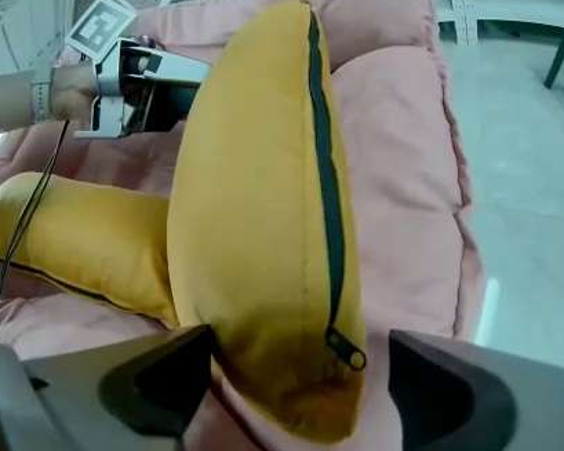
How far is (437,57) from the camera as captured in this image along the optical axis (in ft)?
0.541

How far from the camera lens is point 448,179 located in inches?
5.63

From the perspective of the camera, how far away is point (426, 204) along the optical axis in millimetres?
140

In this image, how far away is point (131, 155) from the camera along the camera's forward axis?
1.162ft

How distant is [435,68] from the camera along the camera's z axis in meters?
0.165

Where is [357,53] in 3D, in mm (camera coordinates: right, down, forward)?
(85, -207, 198)

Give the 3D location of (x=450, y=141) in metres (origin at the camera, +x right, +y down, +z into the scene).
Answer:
(0.159, -0.083, 0.155)

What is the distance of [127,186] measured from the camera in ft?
1.164

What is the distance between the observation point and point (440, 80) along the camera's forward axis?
164 mm

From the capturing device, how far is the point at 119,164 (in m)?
0.346

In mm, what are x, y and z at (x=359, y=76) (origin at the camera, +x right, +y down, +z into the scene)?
(79, -160, 186)

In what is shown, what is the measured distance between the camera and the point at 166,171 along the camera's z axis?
1.181ft
